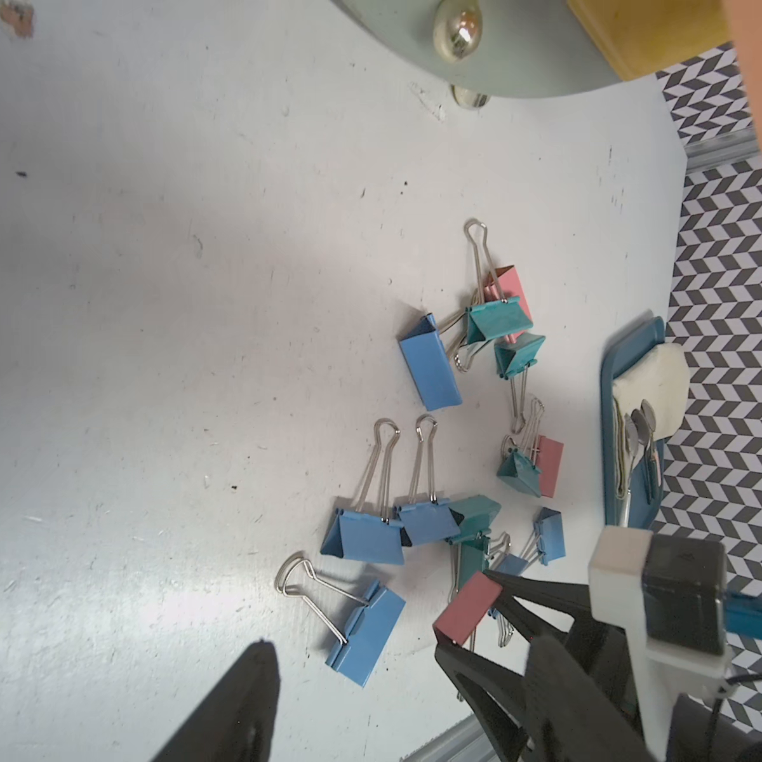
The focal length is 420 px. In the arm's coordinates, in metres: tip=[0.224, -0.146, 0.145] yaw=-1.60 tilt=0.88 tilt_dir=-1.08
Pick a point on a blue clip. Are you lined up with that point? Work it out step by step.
Blue clip: pixel (356, 652)
Where the gripper would land, going straight down: (168, 517)
Gap right in the image ≈ 0.099 m
Gap up in the image ≈ -0.097 m
Image right, in the arm's axes = (cos(yaw), sin(yaw)) = (cos(-1.60), sin(-1.60)) = (-0.029, -1.000)
Image up, in the arm's axes = (-sin(yaw), cos(yaw)) = (1.000, -0.029)
Move = gap right × image right + gap up × image up = 0.099 × (-0.029, -1.000) + (-0.097) × (1.000, -0.029) = (-0.100, -0.096) m
Goal = tip + move = (0.224, -0.146) + (-0.100, -0.096) = (0.124, -0.242) m
Length of the move = √((-0.100)² + (-0.096)²) = 0.139 m
Lined up (within 0.02 m)? 0.139 ≥ 0.02, so no
